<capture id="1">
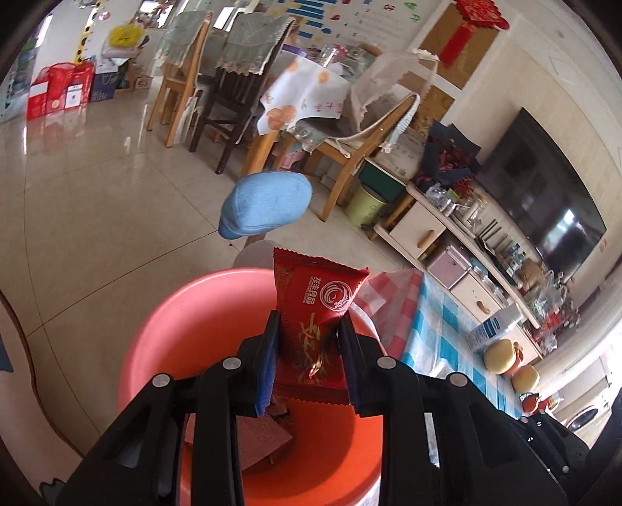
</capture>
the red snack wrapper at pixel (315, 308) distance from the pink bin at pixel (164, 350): 0.127 meters.
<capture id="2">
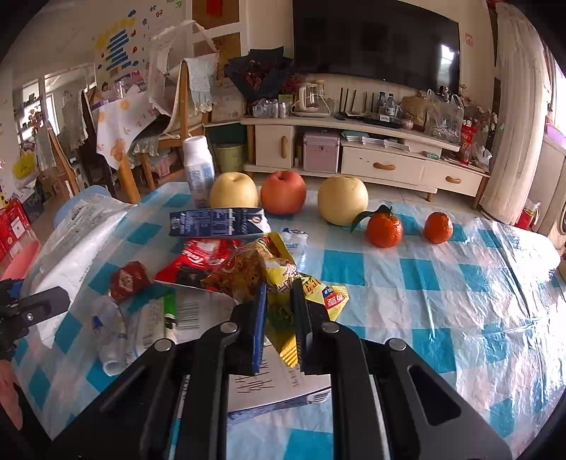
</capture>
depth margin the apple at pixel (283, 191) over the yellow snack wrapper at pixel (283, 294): 0.213 meters.
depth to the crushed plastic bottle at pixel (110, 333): 0.161 meters.
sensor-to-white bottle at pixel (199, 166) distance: 0.321 meters.
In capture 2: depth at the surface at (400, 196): 1.285 meters.
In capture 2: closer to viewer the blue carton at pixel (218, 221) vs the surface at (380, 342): The surface at (380, 342).
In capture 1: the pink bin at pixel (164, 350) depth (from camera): 0.144 meters.
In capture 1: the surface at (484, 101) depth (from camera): 1.035 meters.
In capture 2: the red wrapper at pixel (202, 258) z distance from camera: 0.239 meters.
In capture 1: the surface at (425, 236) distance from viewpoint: 1.345 meters.
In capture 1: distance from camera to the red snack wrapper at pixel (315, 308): 0.109 meters.
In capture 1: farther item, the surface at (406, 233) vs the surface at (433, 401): The surface at (406, 233).
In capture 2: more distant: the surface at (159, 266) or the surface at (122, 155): The surface at (122, 155).
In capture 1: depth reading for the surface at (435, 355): 0.329 meters.
